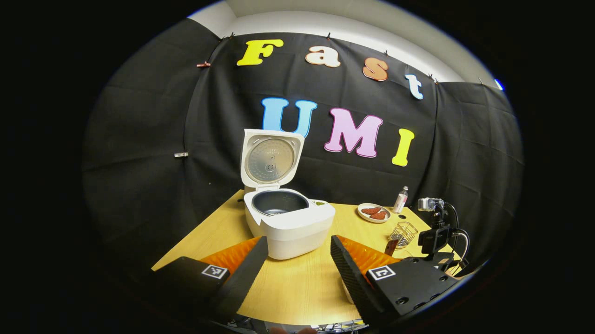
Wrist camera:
Operator: Does the camera see point column 273, row 256 at a greater distance than point column 322, row 160?
Robot: no
Operator: Does the camera see point column 352, row 270 at a greater distance than point column 354, row 69?
Robot: no
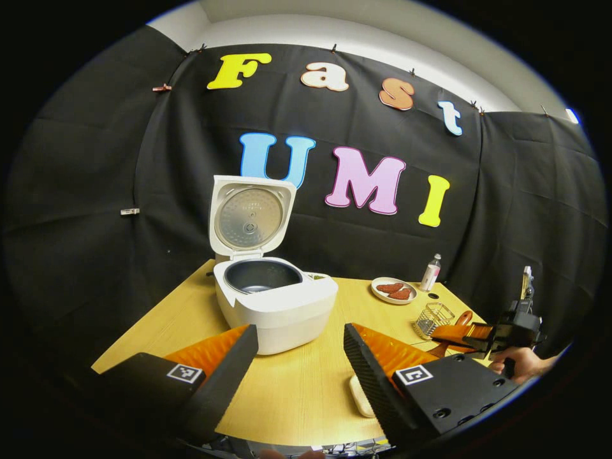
Operator: Does the camera see point column 183, row 372 at a greater distance than point column 334, row 252?
Robot: no
Operator: Does the camera see point column 371, row 259 at a greater distance than point column 317, row 324?
Robot: yes
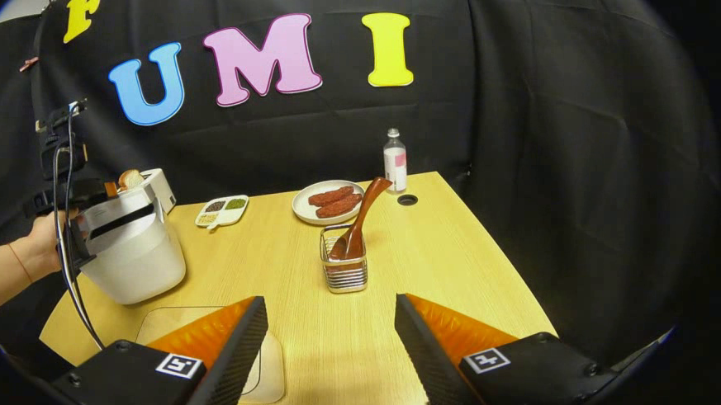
Operator: Does the camera see point column 204, row 341 at a greater distance than point column 257, row 123?
Robot: no
Operator: Does the camera see point column 207, row 175 at a greater distance than point column 233, row 2?
Robot: yes
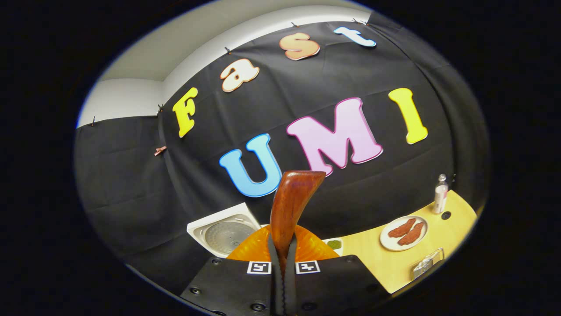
Operator: Does the camera see point column 245, row 95 at a greater distance than point column 296, row 209?
Robot: yes
Operator: Does the camera see point column 360, row 162 at a greater distance than point column 170, row 152?
Robot: no
